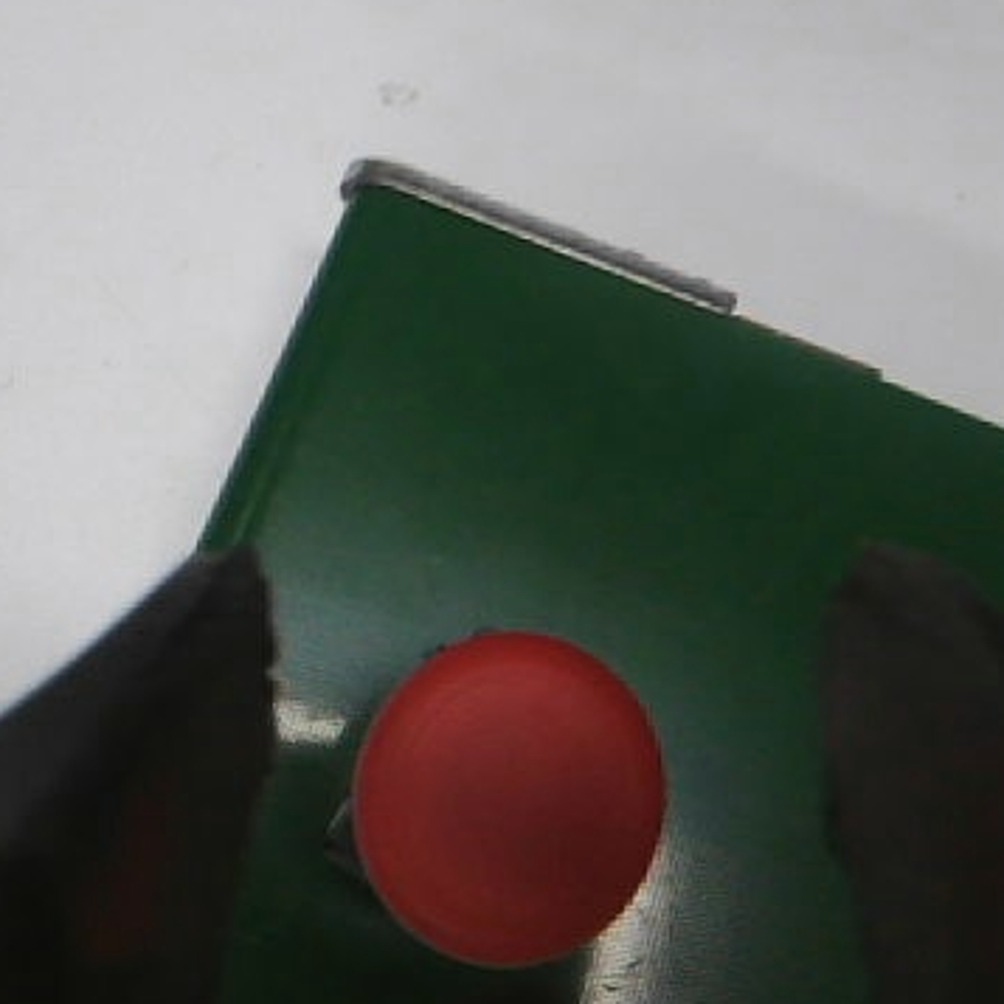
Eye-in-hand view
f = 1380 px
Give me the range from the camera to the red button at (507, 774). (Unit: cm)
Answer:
Estimated at 15.1 cm.
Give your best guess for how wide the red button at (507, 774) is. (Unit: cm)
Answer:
I'd put it at 3.5 cm.
